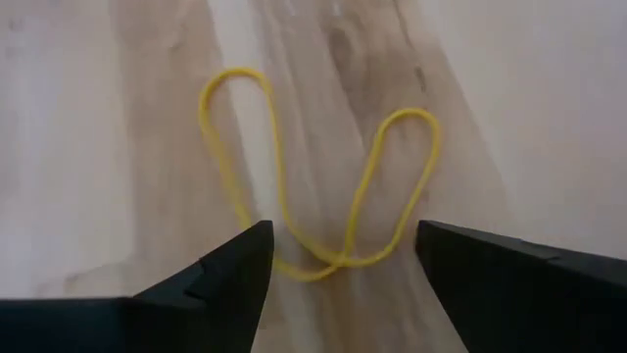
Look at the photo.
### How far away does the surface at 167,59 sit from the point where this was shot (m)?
0.133

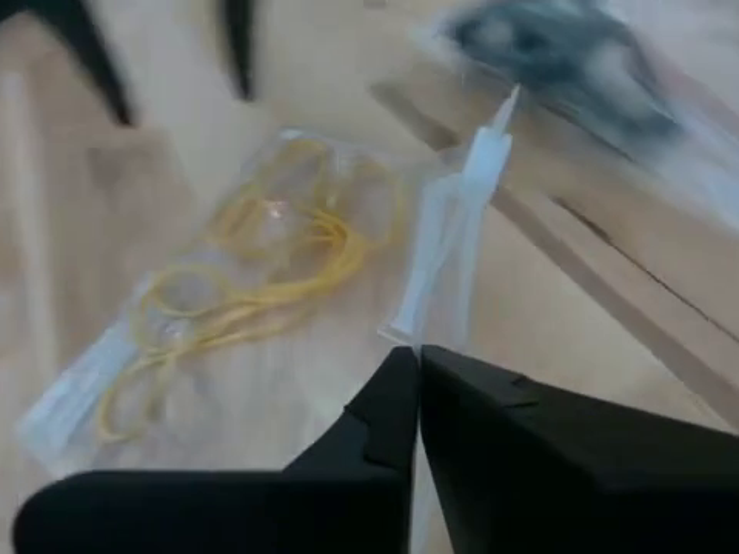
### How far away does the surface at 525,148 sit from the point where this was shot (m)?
0.185

